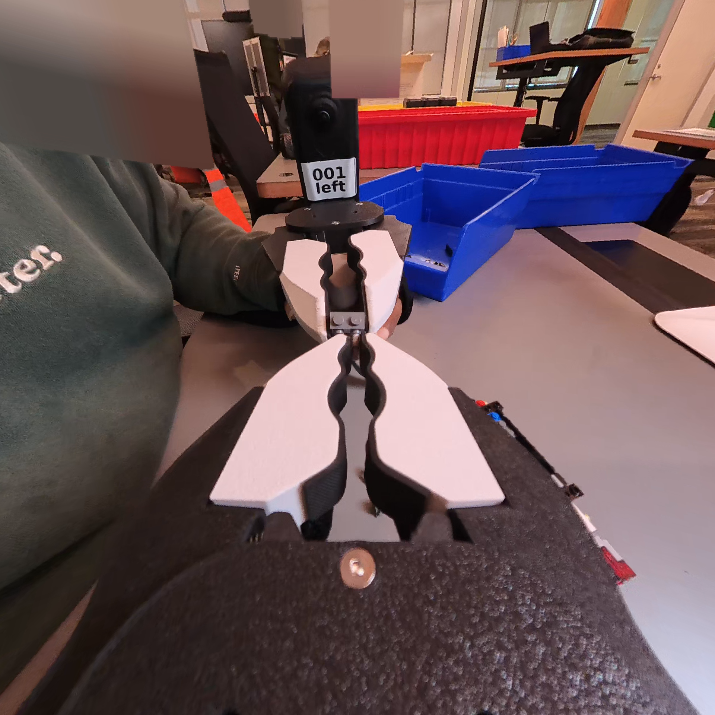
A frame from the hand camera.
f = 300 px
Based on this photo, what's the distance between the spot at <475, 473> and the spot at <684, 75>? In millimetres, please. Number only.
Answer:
6130
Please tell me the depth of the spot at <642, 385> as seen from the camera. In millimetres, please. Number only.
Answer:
280
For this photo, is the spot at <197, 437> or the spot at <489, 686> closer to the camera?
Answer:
spot at <489, 686>
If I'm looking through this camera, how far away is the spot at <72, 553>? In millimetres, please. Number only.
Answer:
172
